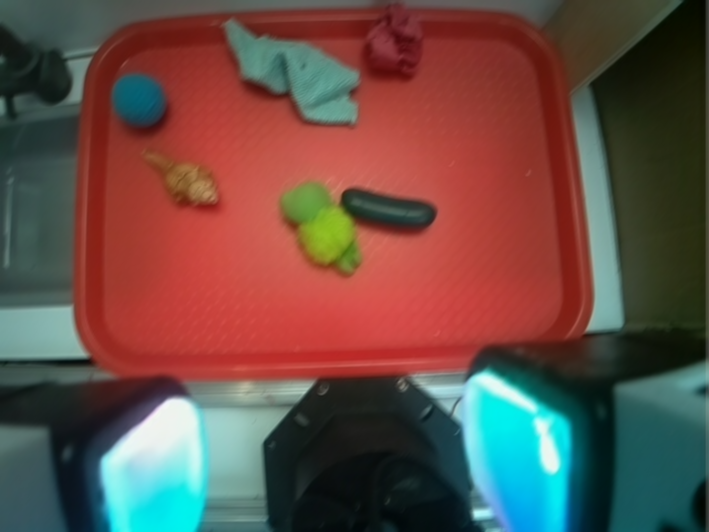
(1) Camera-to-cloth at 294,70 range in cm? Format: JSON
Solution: {"value_cm": 28.3}
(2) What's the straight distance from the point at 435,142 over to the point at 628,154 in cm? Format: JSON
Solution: {"value_cm": 16.4}
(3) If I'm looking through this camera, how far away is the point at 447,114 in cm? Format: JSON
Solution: {"value_cm": 31.3}
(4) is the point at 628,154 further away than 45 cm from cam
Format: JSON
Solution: {"value": false}
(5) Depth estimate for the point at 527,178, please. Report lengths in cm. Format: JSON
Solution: {"value_cm": 31.2}
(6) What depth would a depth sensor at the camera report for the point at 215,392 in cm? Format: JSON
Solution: {"value_cm": 28.7}
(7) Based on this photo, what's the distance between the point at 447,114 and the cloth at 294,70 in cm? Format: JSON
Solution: {"value_cm": 13.5}
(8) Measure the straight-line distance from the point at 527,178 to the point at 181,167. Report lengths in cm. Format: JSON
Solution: {"value_cm": 29.0}
